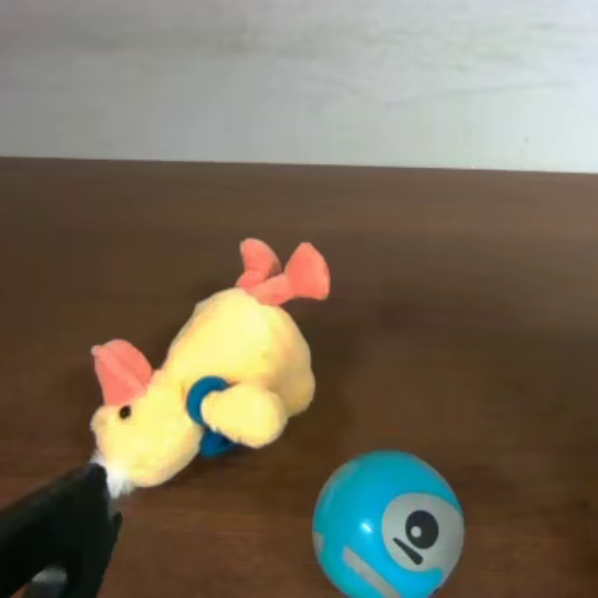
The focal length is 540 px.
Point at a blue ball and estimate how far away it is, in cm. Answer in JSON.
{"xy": [386, 530], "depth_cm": 18.6}
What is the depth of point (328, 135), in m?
0.59
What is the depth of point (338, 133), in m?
0.58
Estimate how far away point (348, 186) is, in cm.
55.2
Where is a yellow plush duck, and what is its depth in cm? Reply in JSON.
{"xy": [231, 384], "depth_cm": 25.9}
